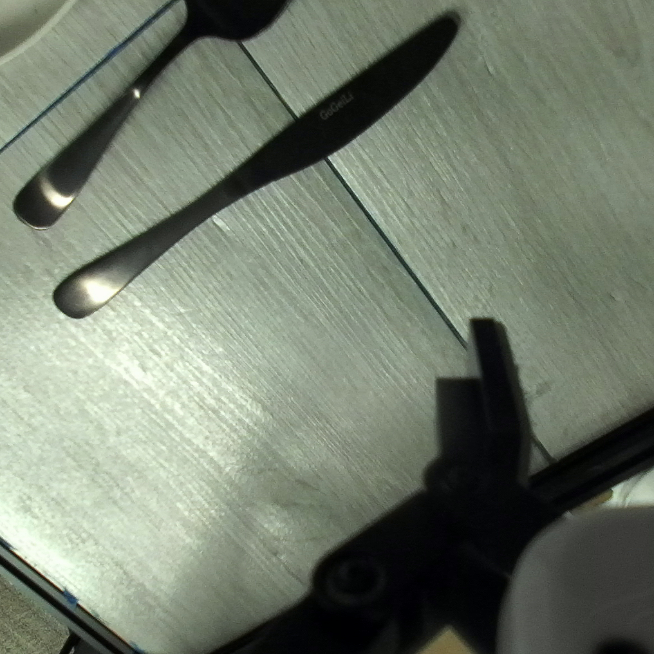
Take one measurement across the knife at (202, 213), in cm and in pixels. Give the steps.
Real size ~ 24.0 cm
Edge pixels: (62, 311), (454, 37)
Size in the image = sqrt((454 - 62)**2 + (311 - 37)**2) = 478 px
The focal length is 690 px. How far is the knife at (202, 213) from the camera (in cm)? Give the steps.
Depth = focal length * real size / size in the image = 690 * 24.0 / 478 = 34.6 cm
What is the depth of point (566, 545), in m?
0.079
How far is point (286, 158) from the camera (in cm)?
32.8
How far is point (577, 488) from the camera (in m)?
0.401
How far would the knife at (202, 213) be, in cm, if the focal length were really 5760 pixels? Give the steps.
Depth = focal length * real size / size in the image = 5760 * 24.0 / 478 = 289.2 cm
